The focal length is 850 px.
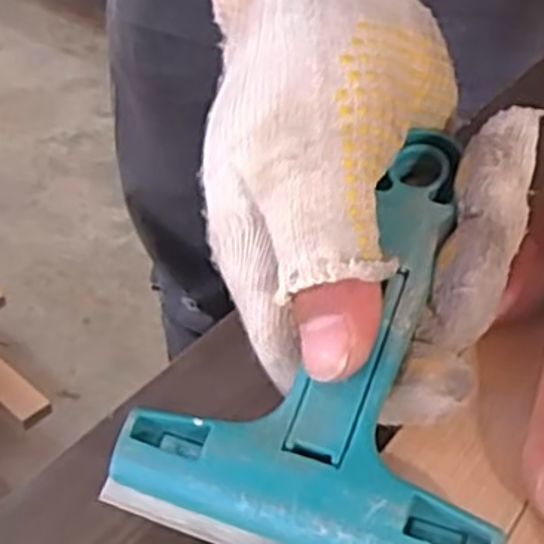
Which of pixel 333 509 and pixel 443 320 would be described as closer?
pixel 333 509

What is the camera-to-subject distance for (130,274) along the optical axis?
1.311 meters

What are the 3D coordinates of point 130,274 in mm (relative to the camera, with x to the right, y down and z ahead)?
(-219, 3, 1311)

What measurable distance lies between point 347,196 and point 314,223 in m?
0.011

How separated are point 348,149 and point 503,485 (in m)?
0.102

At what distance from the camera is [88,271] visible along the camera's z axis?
4.331ft

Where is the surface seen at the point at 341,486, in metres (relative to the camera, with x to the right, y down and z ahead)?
(0.018, 0.055, 0.219)

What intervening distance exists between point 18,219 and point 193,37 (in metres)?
0.907

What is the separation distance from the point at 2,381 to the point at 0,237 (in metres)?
0.494

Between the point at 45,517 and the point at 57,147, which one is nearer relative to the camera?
the point at 45,517

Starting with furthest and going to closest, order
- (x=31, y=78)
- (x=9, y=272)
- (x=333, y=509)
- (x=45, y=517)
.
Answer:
(x=31, y=78) → (x=9, y=272) → (x=45, y=517) → (x=333, y=509)

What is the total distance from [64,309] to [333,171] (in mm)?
1082

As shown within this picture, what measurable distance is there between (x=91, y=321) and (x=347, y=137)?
105.9cm

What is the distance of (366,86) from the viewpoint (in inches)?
9.12

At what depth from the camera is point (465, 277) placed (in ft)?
0.796

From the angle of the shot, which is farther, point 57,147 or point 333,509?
point 57,147

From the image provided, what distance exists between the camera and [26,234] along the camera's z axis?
1.386m

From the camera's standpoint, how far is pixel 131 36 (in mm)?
620

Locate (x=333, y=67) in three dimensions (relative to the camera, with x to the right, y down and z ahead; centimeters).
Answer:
(1.6, -5.4, 23.1)

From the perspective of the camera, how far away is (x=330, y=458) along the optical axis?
0.736 ft

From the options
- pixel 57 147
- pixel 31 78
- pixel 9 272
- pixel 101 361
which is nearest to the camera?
pixel 101 361

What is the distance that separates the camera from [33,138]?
158.4 centimetres

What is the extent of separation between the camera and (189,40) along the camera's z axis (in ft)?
1.939
